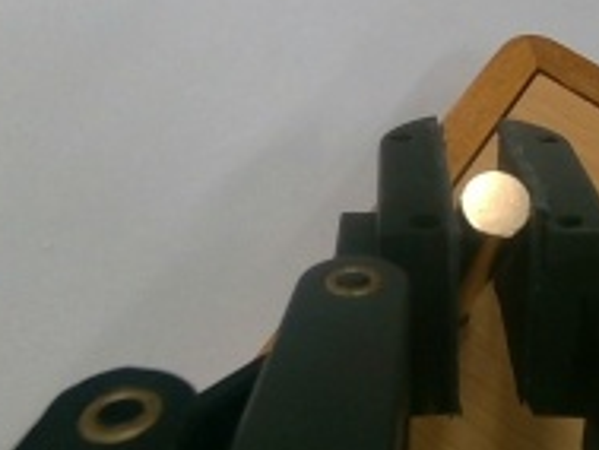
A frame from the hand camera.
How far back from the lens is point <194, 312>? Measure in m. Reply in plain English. From the viewpoint of this photo, point <194, 312> is 0.13 meters away.
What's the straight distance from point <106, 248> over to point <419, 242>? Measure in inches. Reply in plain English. The direct distance between point <106, 248> and point <419, 242> works out to 3 inches.
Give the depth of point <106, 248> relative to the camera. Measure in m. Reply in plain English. Point <106, 248> sits 0.14 meters from the camera.
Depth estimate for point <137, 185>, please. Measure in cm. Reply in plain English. The range from the camera to point <137, 185> is 14 centimeters.
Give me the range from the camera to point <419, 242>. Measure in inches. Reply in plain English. Relative to the camera, point <419, 242> sits at a depth of 3 inches.
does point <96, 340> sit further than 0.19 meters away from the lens no
